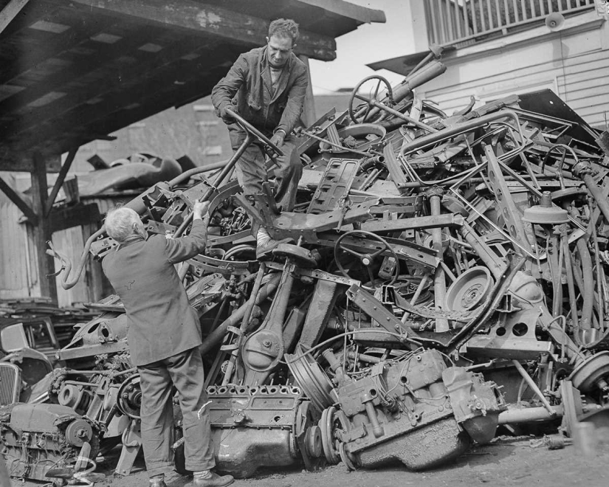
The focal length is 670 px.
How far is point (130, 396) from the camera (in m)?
4.930
